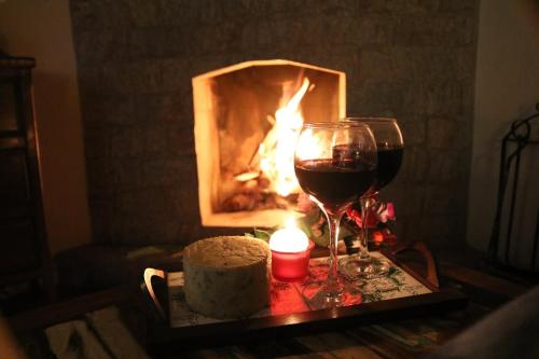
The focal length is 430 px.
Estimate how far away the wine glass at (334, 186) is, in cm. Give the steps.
Edges: (335, 122), (335, 306)
True size ≈ 27.5 cm
Size in the image = 306 - 122 = 184 px
Depth = focal length * true size / size in the image = 430 * 27.5 / 184 = 64.3 cm
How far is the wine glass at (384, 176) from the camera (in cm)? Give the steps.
Edges: (373, 117), (375, 273)
True size ≈ 27.7 cm
Size in the image = sqrt((375 - 373)^2 + (273 - 117)^2) = 156 px
Depth = focal length * true size / size in the image = 430 * 27.7 / 156 = 76.4 cm
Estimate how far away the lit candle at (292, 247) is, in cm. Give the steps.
Edges: (291, 220), (291, 281)
True size ≈ 10.4 cm
Size in the image = 281 - 220 = 61 px
Depth = focal length * true size / size in the image = 430 * 10.4 / 61 = 73.3 cm
